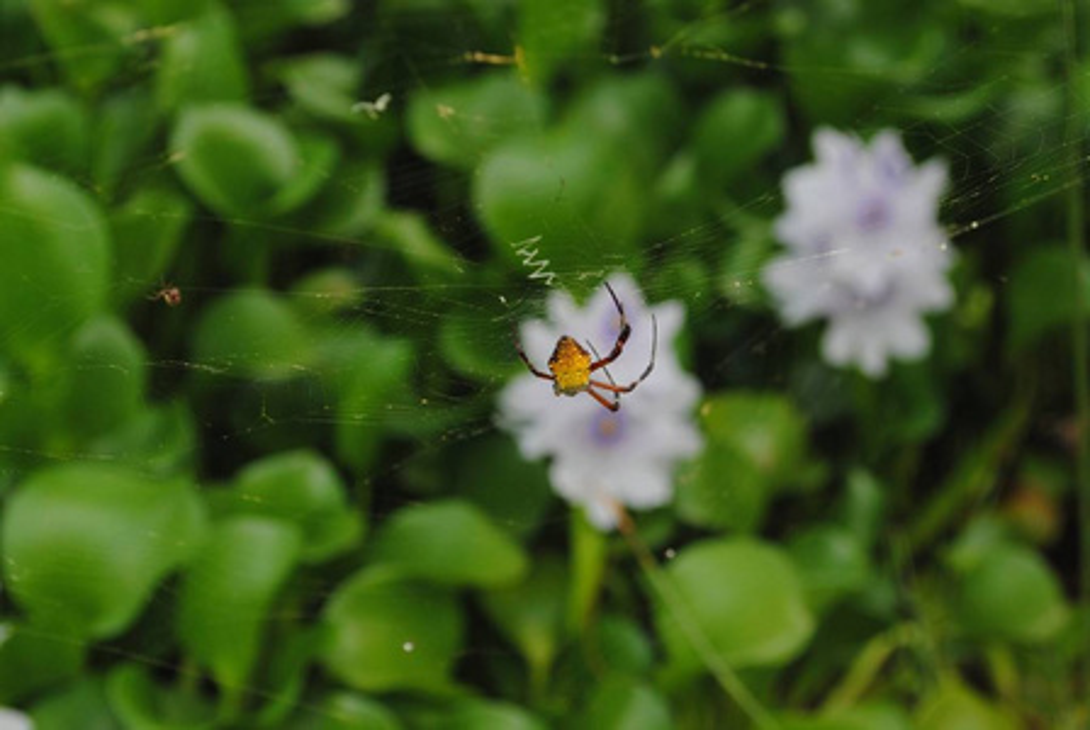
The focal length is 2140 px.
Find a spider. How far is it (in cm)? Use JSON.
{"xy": [582, 363], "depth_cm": 64.4}
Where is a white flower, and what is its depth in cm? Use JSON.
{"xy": [594, 429], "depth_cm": 87.4}
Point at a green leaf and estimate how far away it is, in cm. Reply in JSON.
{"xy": [234, 594], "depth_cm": 78.2}
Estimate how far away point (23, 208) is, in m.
0.740
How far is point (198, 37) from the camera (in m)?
0.879
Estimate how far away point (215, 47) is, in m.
0.882
